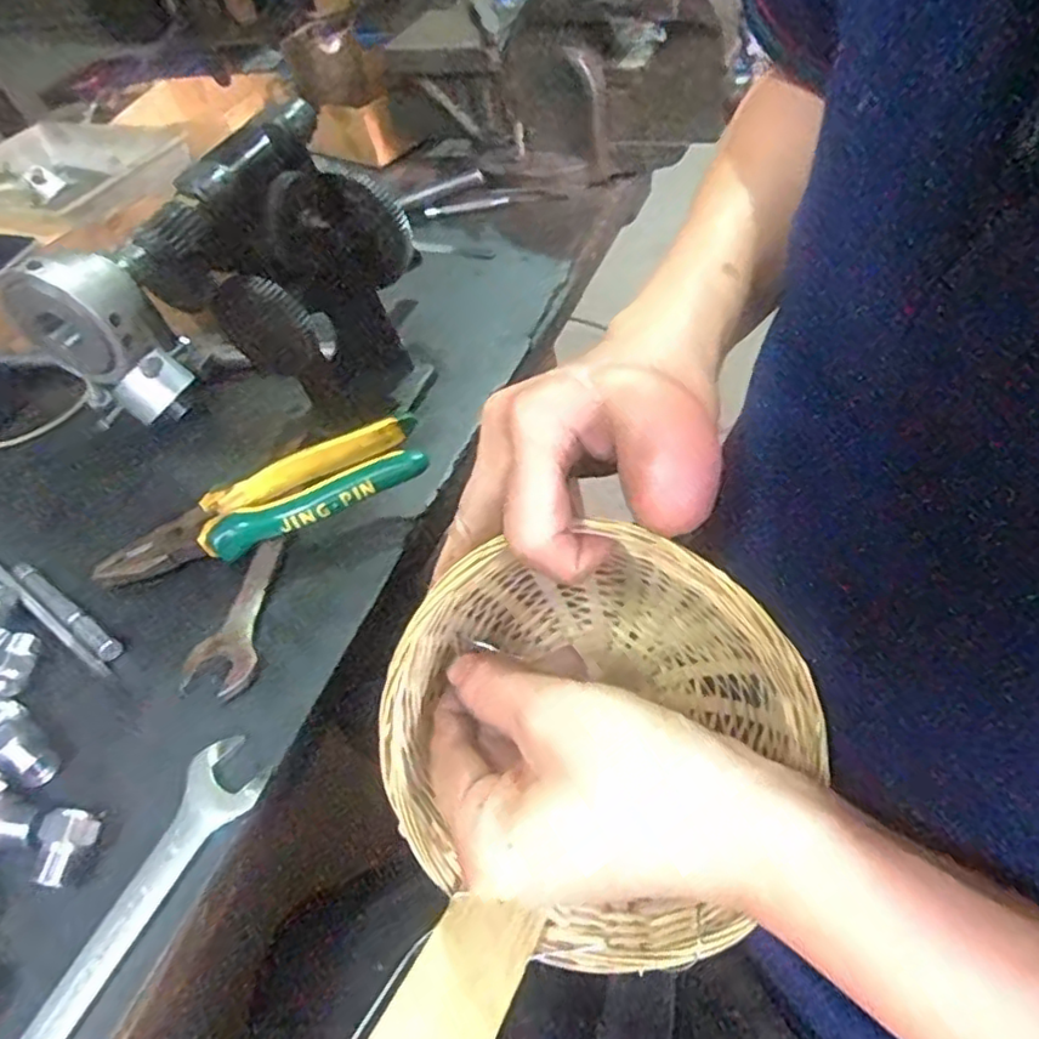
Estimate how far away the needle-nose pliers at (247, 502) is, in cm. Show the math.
Edges: (92, 576), (412, 428)
Actual span across the view ≈ 19.5 cm
Apparent span = sqrt((412 - 92)^2 + (576 - 428)^2) = 353 px
Focal length ≈ 720 px
Distance from the camera = focal length * actual span / apparent span = 720 * 19.5 / 353 = 39.8 cm
